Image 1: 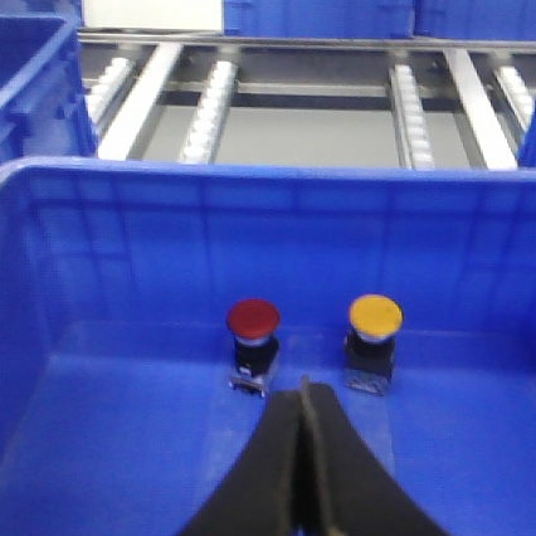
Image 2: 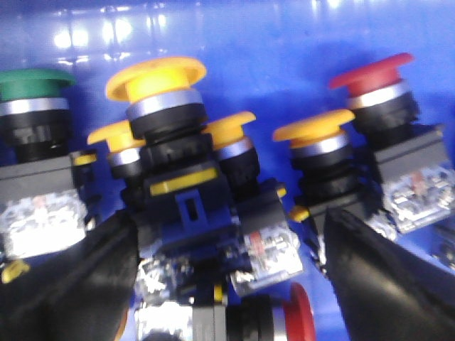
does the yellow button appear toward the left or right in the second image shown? Left
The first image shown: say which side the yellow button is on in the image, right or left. Right
